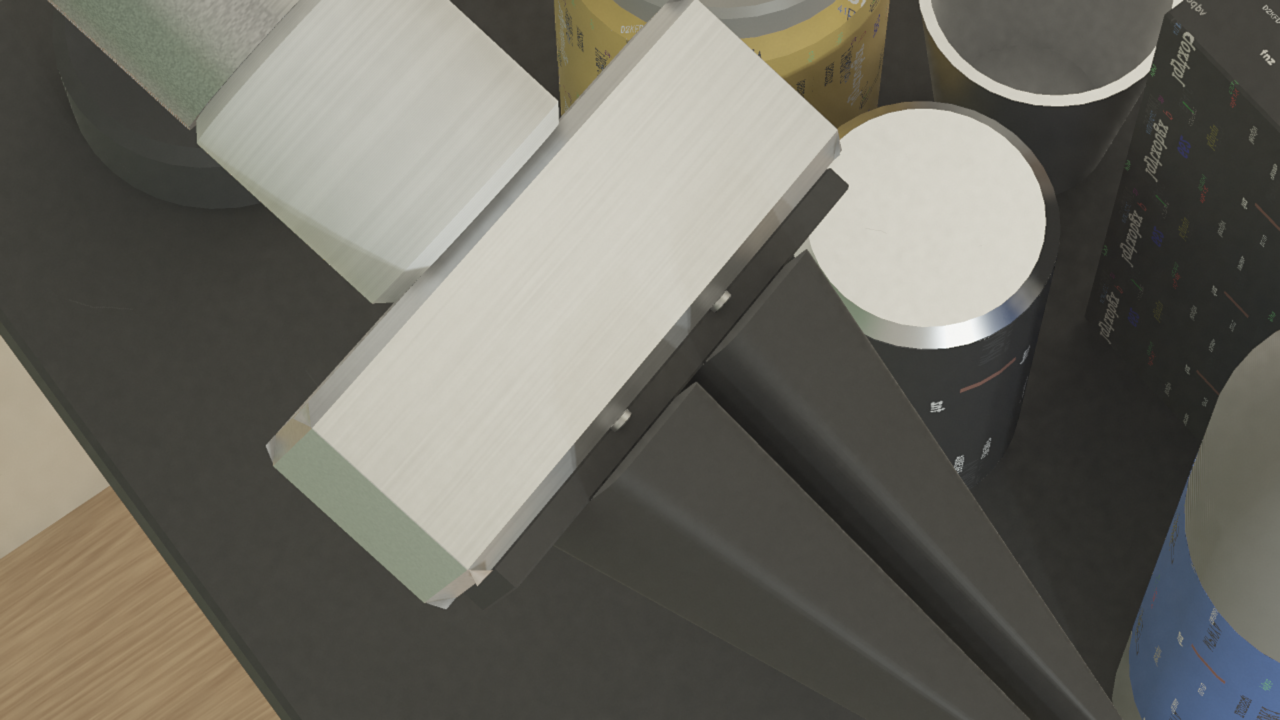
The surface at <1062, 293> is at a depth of 102 centimetres.
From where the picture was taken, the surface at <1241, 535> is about 79 centimetres away.
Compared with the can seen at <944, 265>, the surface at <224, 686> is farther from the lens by 103 centimetres.
